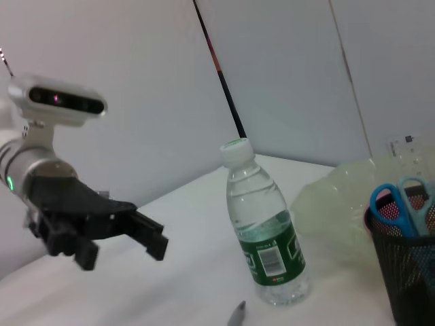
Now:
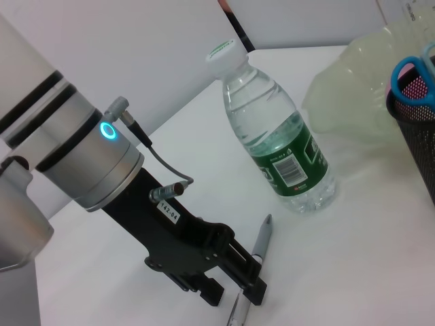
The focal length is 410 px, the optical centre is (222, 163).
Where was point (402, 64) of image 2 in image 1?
[380, 188]
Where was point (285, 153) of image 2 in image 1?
[270, 244]
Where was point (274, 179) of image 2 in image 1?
[256, 266]
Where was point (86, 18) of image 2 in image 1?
[111, 93]
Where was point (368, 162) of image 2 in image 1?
[340, 271]
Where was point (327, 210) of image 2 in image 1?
[298, 307]
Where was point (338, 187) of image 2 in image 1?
[311, 287]
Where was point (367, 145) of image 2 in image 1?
[342, 255]
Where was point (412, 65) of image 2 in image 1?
[389, 191]
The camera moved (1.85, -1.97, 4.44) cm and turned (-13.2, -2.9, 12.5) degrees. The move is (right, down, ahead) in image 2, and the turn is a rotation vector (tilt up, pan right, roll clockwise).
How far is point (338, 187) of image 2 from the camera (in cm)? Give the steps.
Same point in image 1: (311, 287)
Lens distortion: small
With the camera's turn undone = (311, 287) rotated by (13.2, 2.9, -12.5) degrees = (343, 167)
Shift in y = 167 − 187 = -20 px
Pixels from centre = 167 − 163 = 4 px
Depth = (focal length × move down − pixels from centre × move ahead) / shift = (410 × (-1.97) − 4 × 4.44) / (-20) = (-807.7 − 17.76) / (-20) = -825.46 / (-20) = 41.3 cm
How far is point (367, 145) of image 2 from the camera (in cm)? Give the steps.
Same point in image 1: (342, 255)
Lens distortion: small
With the camera's turn undone = (342, 255) rotated by (13.2, 2.9, -12.5) degrees = (369, 130)
Shift in y = 130 − 145 = -15 px
Pixels from centre = 130 − 163 = -33 px
Depth = (focal length × move down − pixels from centre × move ahead) / shift = (410 × (-1.97) − (-33) × 4.44) / (-15) = (-807.7 − (-146.52)) / (-15) = -661.18 / (-15) = 44.1 cm
